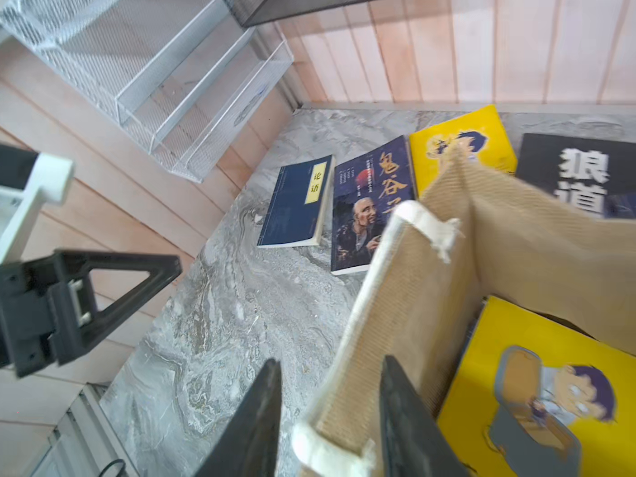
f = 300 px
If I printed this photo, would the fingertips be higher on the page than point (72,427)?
Yes.
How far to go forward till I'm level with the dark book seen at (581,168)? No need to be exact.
12 inches forward.
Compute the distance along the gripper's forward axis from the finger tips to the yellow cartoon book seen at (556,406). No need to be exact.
The yellow cartoon book seen at (556,406): 4 inches.
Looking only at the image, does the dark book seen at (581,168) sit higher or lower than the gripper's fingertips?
In the image, the dark book seen at (581,168) appears higher than the gripper's fingertips.
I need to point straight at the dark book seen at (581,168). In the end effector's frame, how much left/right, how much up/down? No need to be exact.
Move 12 inches right and 2 inches down.
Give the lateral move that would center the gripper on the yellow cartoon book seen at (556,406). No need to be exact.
Approximately 8 inches right.
